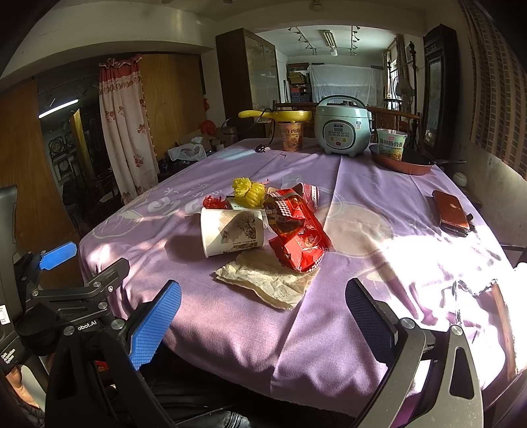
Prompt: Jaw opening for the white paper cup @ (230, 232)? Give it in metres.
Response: 0.059 metres.

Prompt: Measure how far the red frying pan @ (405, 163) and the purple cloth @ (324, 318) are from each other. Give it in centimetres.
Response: 54.5 centimetres.

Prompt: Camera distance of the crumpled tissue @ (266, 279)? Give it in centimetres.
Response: 23.6 centimetres.

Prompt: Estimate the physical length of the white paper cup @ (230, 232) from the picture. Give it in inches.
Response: 3.3 inches.

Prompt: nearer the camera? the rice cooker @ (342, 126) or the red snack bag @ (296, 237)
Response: The red snack bag.

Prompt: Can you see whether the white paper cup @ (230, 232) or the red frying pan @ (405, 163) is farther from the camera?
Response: The red frying pan.

